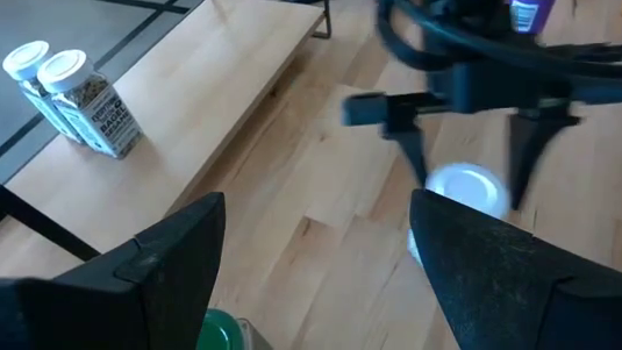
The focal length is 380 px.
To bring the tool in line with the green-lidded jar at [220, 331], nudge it left.
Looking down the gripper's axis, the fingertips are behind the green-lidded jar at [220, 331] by 5.9 cm.
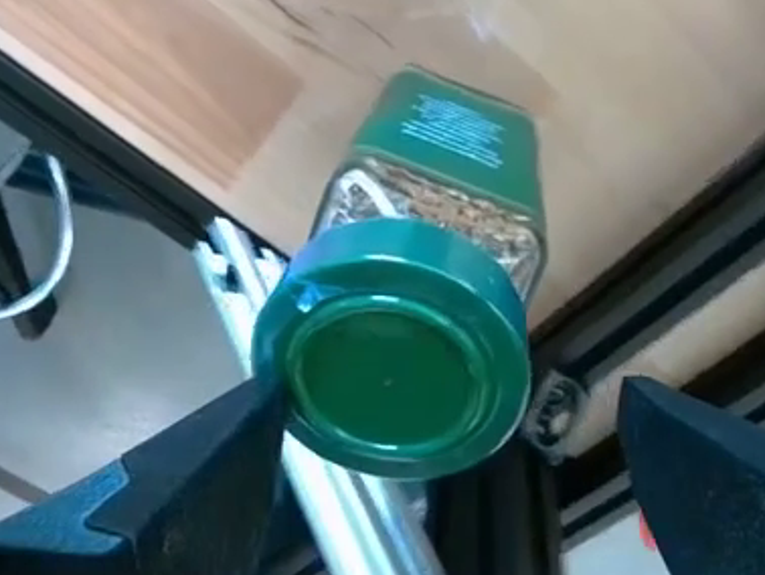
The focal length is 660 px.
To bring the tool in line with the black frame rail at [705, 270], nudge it right.
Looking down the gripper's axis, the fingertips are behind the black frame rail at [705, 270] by 8.4 cm.
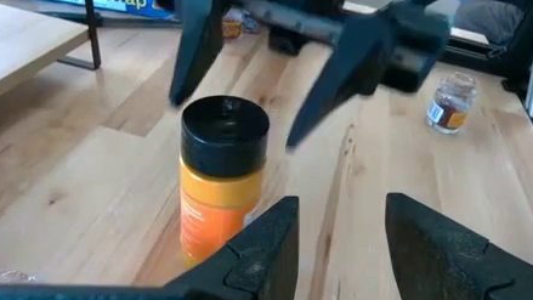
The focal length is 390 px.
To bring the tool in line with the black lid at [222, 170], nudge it left.
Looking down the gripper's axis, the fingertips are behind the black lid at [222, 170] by 7.6 cm.
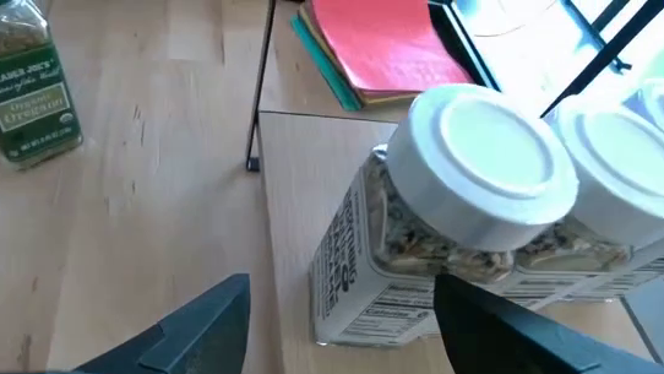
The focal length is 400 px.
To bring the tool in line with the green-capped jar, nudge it left.
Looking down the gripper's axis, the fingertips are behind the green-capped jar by 9.6 cm.
